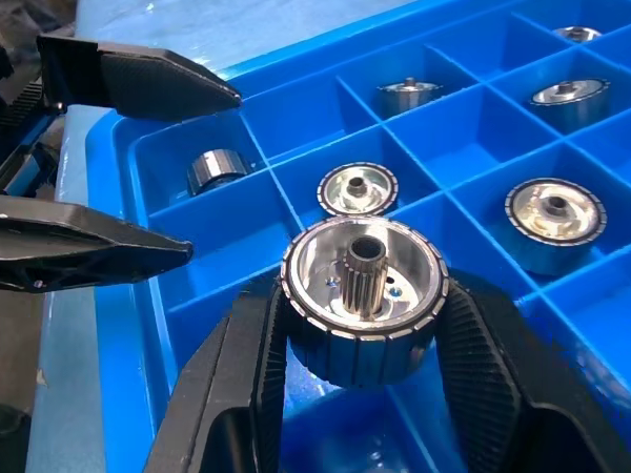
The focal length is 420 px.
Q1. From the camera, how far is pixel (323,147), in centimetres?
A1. 19.0 centimetres.

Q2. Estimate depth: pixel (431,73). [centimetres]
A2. Pixel (431,73) sits about 23.2 centimetres away.

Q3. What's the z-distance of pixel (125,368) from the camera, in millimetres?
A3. Roughly 116 millimetres from the viewpoint.

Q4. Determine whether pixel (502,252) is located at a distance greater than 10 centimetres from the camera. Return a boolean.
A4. True

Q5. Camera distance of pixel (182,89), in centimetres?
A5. It's roughly 14.9 centimetres from the lens.

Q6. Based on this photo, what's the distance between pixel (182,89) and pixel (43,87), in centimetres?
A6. Roughly 4.4 centimetres.

